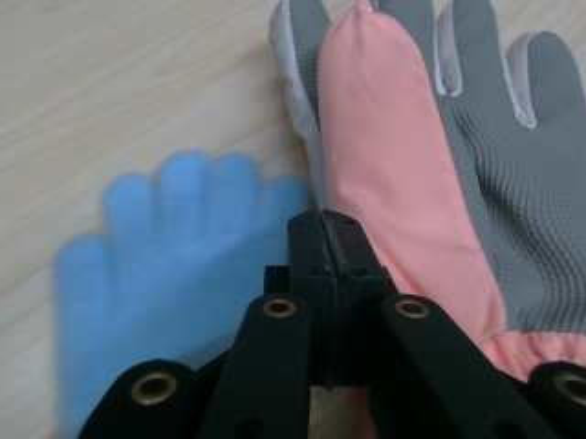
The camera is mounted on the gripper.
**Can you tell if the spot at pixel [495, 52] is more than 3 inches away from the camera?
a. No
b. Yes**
b

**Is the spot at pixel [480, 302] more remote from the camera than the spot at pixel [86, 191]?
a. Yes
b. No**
b

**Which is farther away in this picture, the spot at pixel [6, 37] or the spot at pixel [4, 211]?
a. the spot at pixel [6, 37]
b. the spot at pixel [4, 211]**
a

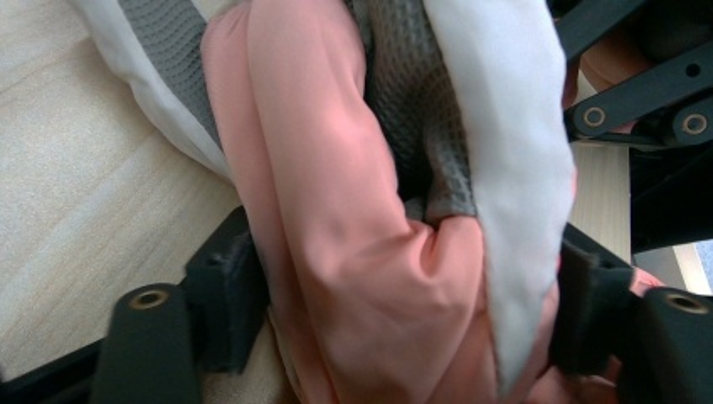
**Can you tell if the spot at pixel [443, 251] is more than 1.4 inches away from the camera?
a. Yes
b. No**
a

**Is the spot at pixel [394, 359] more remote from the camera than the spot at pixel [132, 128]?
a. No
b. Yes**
a

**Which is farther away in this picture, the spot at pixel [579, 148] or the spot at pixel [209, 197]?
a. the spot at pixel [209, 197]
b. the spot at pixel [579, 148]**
b

